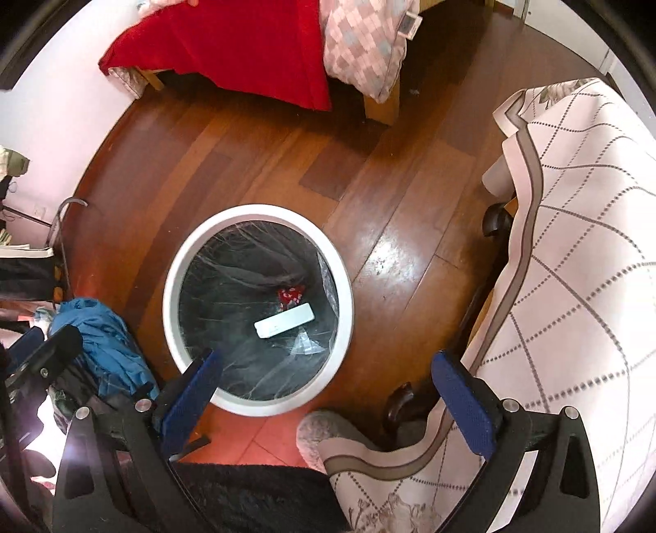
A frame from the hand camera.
1. Depth of the surface at [483, 404] from the viewer in cm? Return JSON.
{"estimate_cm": 6.4}
2. Which is at a greater distance from the camera, the surface at [176, 109] or the surface at [254, 201]? Return JSON.
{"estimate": "surface at [176, 109]"}
3. Which of the two, the surface at [431, 123] or the surface at [249, 256], is further from the camera? Return JSON.
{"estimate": "surface at [431, 123]"}
4. How far from the camera would you say the surface at [190, 283] is in cm? Return JSON.
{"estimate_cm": 31.3}
5. is the camera less than 100 centimeters away from the surface at [360, 200]
Return JSON.
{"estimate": true}
6. how far the surface at [360, 200] from the surface at [249, 256]
I need it in cm. Return JSON.
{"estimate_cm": 29.2}
7. Give the 3D distance separating the surface at [483, 404] and the surface at [190, 283]. I need it in cm. Return JSON.
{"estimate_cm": 34.6}
